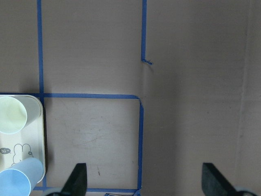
How far off are the gripper fingertips from the pale green cup at [10, 114]? Report lengths in cm. A rough figure will do. Number only. -> 42
